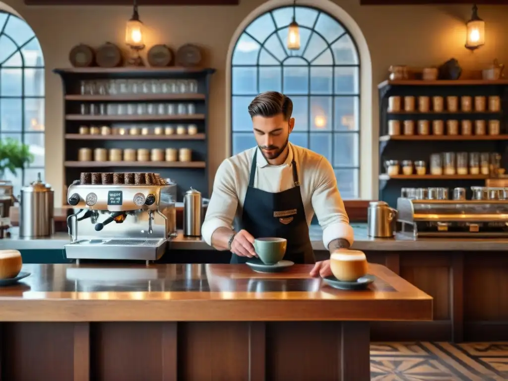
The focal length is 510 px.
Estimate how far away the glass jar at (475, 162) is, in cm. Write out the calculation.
Opposite edges: (474, 152), (474, 174)
Physical size ≈ 22.6 cm
Size in the image = 174 − 152 = 22 px
Distance from the camera = focal length × physical size ÷ size in the image = 510 × 22.6 ÷ 22 = 523.9 cm
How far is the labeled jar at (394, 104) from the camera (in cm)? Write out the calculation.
Opposite edges: (394, 95), (394, 112)
Physical size ≈ 16.7 cm
Size in the image = 112 − 95 = 17 px
Distance from the camera = focal length × physical size ÷ size in the image = 510 × 16.7 ÷ 17 = 501.0 cm
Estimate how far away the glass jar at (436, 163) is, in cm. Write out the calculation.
Opposite edges: (435, 153), (436, 175)
Physical size ≈ 22.2 cm
Size in the image = √((436 − 435)² + (175 − 153)²) = 22 px
Distance from the camera = focal length × physical size ÷ size in the image = 510 × 22.2 ÷ 22 = 514.6 cm
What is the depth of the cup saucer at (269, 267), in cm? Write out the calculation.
Opposite edges: (245, 263), (293, 265)
Physical size ≈ 17.5 cm
Size in the image = √((293 − 245)² + (265 − 263)²) = 48 px
Distance from the camera = focal length × physical size ÷ size in the image = 510 × 17.5 ÷ 48 = 185.9 cm
